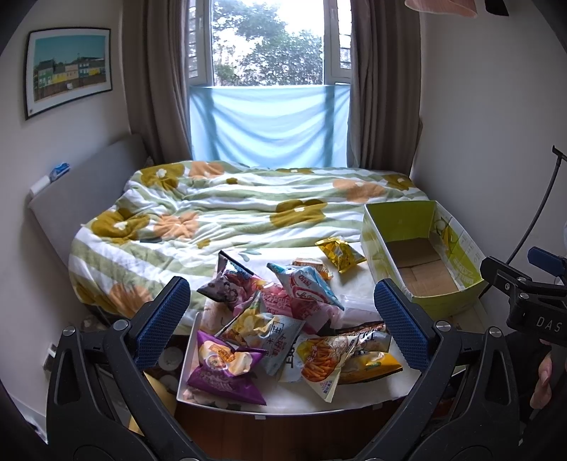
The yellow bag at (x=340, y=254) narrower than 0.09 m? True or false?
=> True.
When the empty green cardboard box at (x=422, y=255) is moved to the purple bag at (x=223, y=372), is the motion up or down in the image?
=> Down.
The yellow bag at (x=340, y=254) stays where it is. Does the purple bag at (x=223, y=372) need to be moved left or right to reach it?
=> Right.
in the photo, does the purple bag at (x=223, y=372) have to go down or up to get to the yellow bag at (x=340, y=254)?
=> Up.
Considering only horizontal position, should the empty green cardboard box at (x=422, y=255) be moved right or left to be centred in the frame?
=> Left.
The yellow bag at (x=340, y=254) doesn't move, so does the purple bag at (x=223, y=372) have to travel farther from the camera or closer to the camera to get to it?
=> Farther.
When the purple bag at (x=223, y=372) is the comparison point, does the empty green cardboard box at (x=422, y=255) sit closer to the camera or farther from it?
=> Farther.
